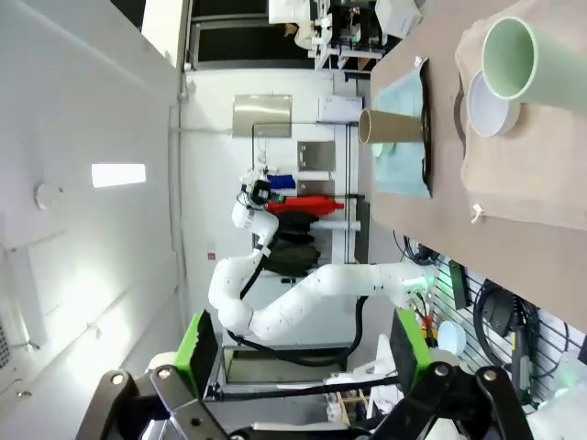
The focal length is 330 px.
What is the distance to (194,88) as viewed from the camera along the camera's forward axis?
419.4cm

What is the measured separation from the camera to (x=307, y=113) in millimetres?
4351

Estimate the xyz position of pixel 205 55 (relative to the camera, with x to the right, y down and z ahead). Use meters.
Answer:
(-1.314, -2.479, 4.214)

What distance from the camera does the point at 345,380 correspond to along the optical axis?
1095 mm

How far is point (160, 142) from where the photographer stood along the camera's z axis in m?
3.677

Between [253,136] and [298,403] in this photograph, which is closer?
[298,403]

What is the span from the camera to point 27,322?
4.509 feet

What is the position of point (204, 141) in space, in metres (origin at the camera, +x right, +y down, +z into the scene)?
(-1.250, -1.171, 4.280)

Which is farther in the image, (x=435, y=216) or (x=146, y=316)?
(x=146, y=316)

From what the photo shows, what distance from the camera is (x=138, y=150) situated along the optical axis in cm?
307.8

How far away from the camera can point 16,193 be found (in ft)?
4.479

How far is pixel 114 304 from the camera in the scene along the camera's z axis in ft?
8.277

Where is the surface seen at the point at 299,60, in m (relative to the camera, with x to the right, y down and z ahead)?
(0.025, -2.372, 4.291)

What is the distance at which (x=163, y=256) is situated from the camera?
384.2 centimetres

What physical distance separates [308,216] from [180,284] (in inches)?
77.96

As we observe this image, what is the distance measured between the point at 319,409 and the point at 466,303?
3.353m

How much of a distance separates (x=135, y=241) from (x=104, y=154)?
98.4cm

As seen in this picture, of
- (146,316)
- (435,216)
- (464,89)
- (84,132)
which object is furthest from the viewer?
(146,316)

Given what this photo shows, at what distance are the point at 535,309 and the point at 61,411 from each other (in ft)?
8.149

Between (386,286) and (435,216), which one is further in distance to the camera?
(386,286)

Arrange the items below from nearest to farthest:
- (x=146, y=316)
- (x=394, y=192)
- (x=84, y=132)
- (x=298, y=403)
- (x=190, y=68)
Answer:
(x=394, y=192) → (x=84, y=132) → (x=146, y=316) → (x=298, y=403) → (x=190, y=68)

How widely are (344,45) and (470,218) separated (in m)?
2.930

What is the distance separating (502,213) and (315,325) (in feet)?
14.028
